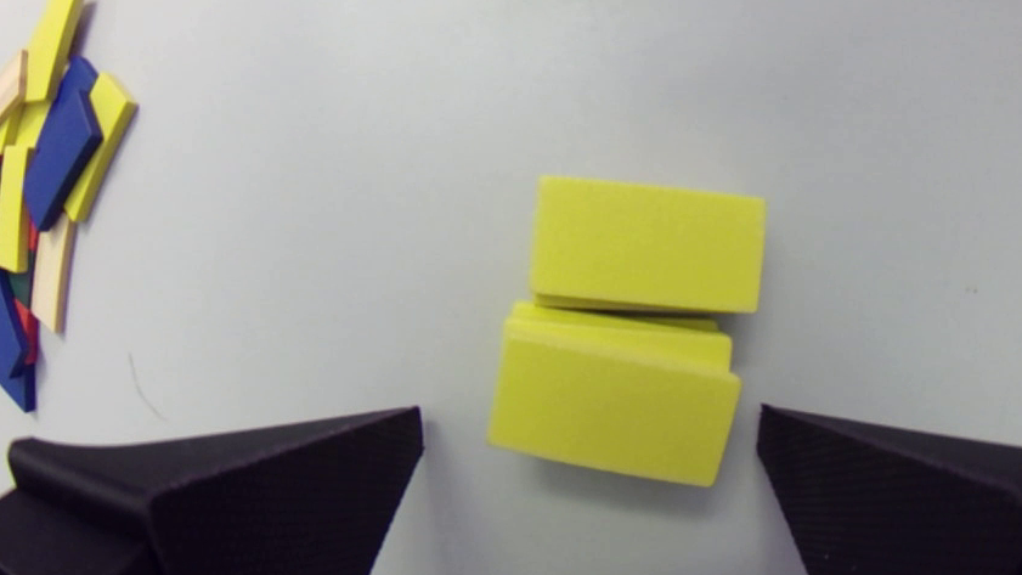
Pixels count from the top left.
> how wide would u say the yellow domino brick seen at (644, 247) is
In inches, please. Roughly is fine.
1 in
